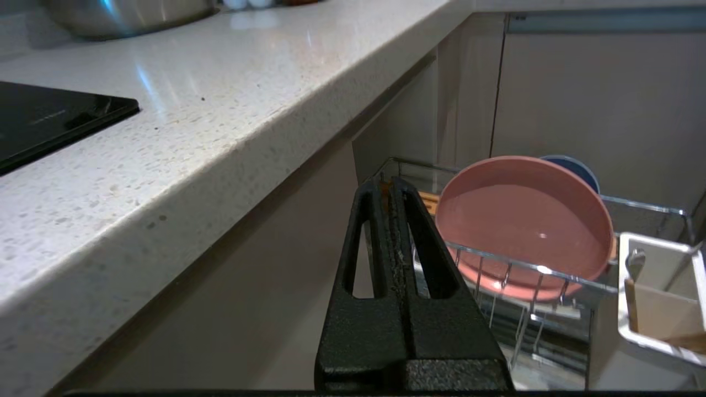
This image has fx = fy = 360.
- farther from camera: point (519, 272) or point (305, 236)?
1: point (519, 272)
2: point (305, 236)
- 1
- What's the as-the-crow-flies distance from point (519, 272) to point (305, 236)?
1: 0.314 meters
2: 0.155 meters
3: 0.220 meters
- 1
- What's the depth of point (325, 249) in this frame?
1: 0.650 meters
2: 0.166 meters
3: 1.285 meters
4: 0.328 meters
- 4
